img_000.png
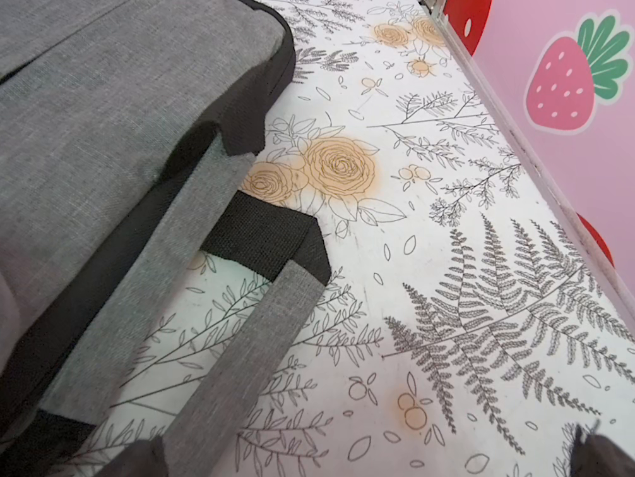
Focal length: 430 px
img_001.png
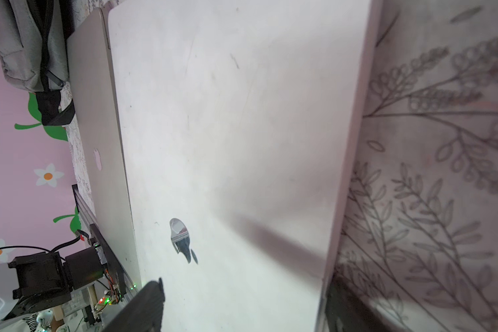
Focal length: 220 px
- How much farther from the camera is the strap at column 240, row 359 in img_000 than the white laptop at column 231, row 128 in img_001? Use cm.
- 4.6 cm
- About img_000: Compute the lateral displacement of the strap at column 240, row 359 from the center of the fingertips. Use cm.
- left by 4.6 cm
